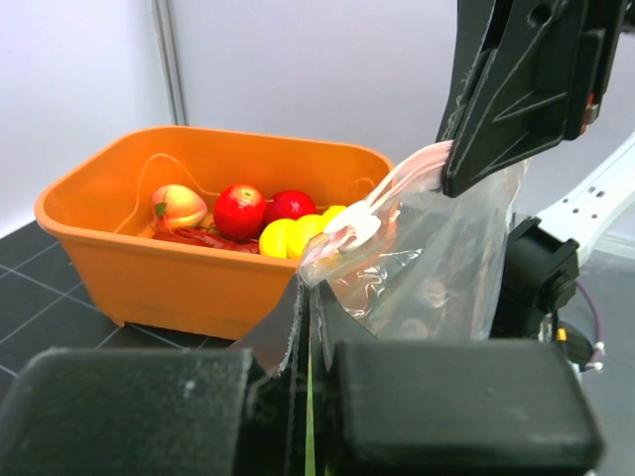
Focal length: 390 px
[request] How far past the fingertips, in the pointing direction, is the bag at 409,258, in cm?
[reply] About 2.8 centimeters
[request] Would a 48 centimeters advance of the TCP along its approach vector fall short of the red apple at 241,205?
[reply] No
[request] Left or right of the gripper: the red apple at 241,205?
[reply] Left
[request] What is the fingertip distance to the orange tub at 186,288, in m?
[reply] About 0.282 meters
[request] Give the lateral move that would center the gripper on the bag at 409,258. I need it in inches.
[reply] Right: 1.8 inches
